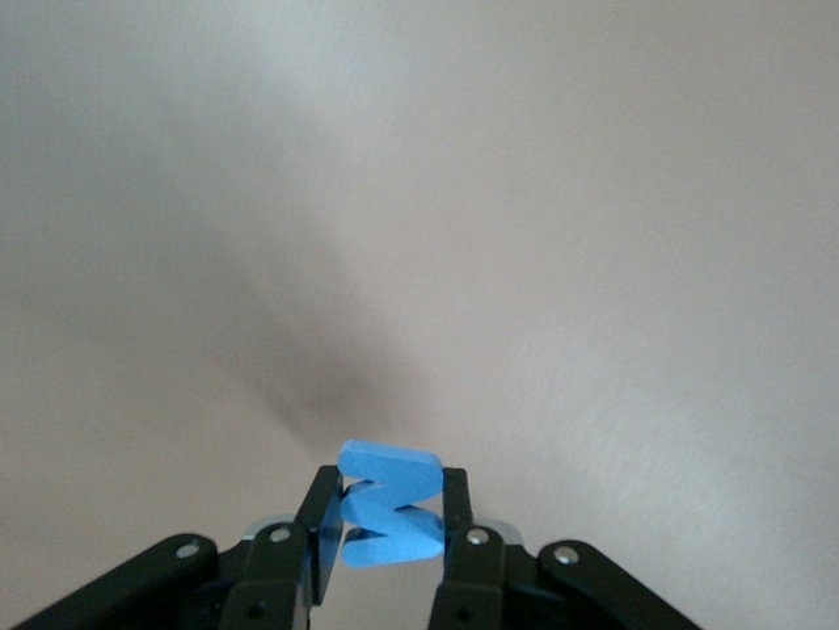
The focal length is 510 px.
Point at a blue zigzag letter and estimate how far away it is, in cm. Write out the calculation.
Position in the image: (395, 532)
Edge pixels: (390, 446), (390, 562)
Size in the image = 562 − 446 = 116 px
Real size ≈ 3.5 cm
Depth = focal length × real size ÷ size in the image = 510 × 3.5 ÷ 116 = 15.4 cm
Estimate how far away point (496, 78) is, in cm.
20.8
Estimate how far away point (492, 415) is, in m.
0.216
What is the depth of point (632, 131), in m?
0.211
